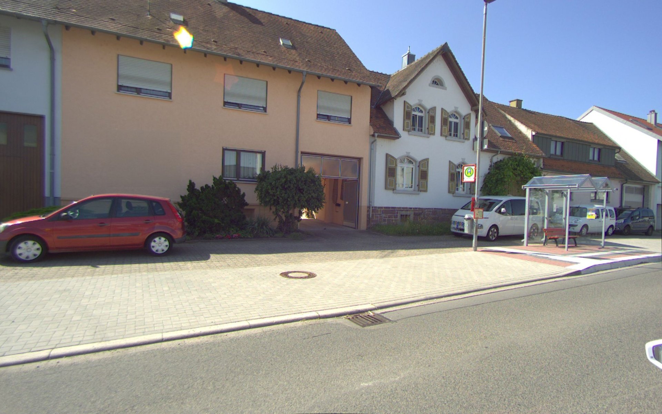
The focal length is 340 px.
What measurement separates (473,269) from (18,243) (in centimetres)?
997

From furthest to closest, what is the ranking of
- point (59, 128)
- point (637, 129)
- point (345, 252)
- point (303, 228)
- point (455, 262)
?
point (637, 129), point (303, 228), point (59, 128), point (345, 252), point (455, 262)

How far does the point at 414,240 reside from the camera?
42.8ft

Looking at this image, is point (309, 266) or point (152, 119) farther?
point (152, 119)

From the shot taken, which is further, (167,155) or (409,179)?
(409,179)

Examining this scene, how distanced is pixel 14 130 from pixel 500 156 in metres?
22.5

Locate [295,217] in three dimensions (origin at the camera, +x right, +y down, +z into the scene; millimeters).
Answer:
(-1511, 317, 13415)

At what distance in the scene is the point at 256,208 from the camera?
565 inches

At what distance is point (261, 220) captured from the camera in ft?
41.7

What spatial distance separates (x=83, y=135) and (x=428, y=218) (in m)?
15.5

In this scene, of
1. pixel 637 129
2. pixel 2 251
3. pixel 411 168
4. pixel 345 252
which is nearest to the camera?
pixel 2 251

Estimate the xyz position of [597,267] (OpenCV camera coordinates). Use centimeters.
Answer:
(739, 156, 951)

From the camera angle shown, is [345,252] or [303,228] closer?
[345,252]

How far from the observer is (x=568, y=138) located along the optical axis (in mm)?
23608

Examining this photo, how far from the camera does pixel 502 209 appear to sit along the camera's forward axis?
1514 centimetres

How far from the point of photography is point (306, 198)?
12509mm

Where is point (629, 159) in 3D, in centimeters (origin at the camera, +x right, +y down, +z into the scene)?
(2492, -404, 2855)

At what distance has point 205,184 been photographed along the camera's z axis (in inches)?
524

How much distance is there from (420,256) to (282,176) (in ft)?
18.0

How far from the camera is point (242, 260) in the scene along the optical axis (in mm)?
8392

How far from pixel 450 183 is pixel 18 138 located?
1845 cm

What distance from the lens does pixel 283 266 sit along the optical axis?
26.3 feet

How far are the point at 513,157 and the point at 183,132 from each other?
1804cm
